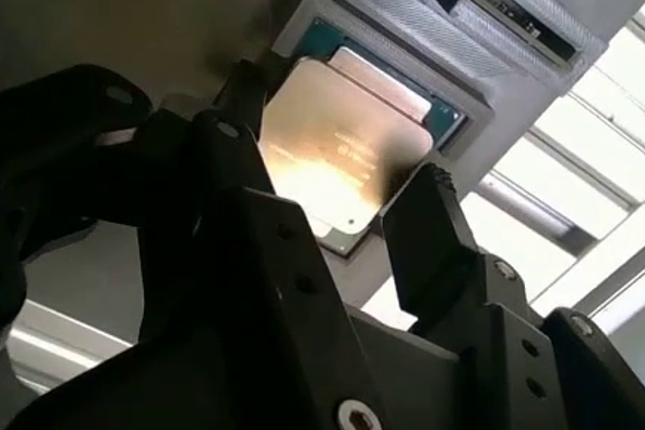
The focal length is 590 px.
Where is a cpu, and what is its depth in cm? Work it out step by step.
Position in the image: (349, 147)
Edges: (269, 102), (389, 199)
Span in pixels = √((389 − 269)² + (199 − 102)²) = 154 px
Actual span ≈ 4.2 cm
Depth = focal length × actual span ÷ span in pixels = 590 × 4.2 ÷ 154 = 16.1 cm
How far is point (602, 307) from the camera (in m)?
0.21
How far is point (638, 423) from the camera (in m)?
0.09
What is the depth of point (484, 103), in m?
0.15
